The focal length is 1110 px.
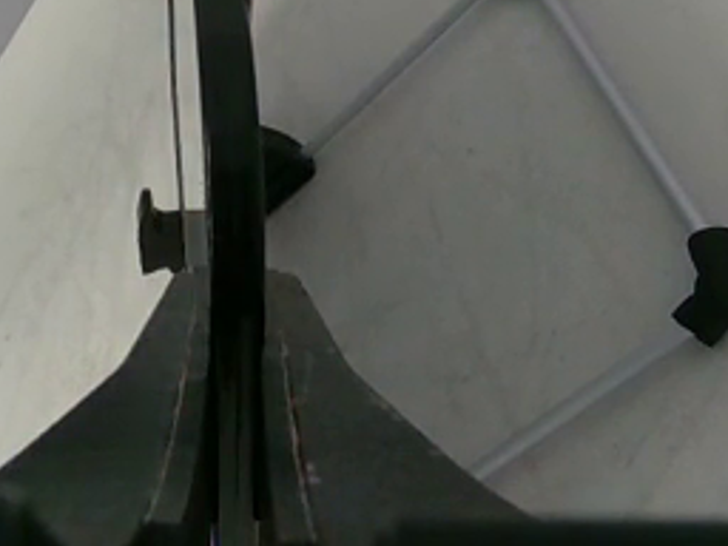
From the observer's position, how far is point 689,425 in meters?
0.246

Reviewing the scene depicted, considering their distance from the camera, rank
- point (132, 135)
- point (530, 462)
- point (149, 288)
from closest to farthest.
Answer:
point (530, 462)
point (149, 288)
point (132, 135)

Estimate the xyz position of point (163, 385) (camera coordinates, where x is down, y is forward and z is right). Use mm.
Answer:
(10, 102, -19)

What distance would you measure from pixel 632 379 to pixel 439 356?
6.1 centimetres

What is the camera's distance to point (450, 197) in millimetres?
331

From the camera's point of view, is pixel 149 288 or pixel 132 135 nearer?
pixel 149 288

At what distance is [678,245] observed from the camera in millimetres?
266

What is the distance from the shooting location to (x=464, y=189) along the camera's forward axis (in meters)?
0.328

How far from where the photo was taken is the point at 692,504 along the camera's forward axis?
0.783ft

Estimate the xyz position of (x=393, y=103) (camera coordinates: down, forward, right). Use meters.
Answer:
(-0.057, 0.370, 0.009)

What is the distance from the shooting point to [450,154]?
0.338m

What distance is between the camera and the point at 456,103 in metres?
0.346

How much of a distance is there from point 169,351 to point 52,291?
411mm

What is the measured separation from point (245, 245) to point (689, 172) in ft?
0.612

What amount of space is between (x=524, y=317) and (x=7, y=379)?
11.59 inches

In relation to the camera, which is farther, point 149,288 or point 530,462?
point 149,288

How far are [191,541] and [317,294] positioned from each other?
285 millimetres

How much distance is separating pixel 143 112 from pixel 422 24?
0.598ft

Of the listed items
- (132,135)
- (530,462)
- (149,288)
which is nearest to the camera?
(530,462)

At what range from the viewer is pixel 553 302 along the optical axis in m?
0.287

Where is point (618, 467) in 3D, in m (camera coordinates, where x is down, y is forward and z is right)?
(0.042, 0.254, 0.055)

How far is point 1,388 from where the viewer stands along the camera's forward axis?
499 mm
